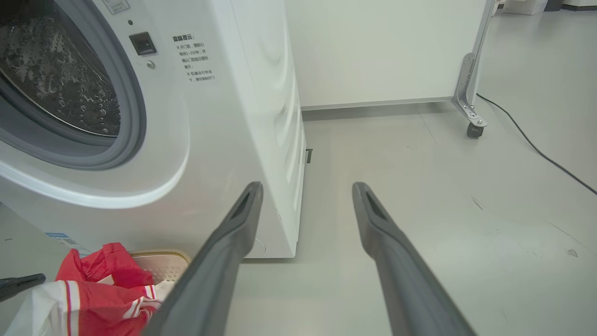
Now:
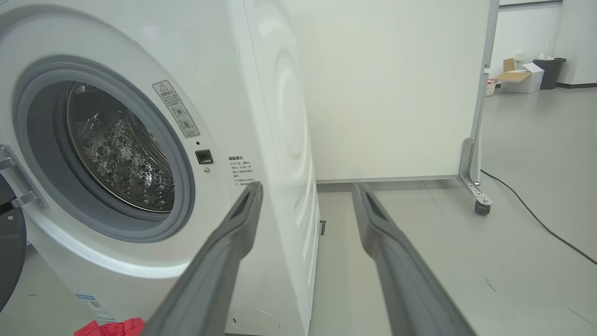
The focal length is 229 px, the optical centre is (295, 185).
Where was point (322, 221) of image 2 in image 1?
[308, 149]
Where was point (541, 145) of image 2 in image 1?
[540, 68]
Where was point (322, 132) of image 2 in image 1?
[306, 46]
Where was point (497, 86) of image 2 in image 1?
[500, 6]
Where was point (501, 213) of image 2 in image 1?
[493, 136]
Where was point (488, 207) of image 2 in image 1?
[481, 129]
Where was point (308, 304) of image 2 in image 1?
[294, 229]
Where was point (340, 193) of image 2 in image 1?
[328, 120]
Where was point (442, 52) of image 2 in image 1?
out of view
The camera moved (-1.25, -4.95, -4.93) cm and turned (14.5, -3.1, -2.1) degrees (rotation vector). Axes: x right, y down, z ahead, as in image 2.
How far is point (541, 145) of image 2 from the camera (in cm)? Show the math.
Same point in image 1: (540, 68)
Lens distortion: too large to triangulate
Depth ≈ 112.1 cm
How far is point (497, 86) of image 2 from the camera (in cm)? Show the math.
Same point in image 1: (500, 6)
Lens distortion: too large to triangulate
Depth ≈ 245.0 cm
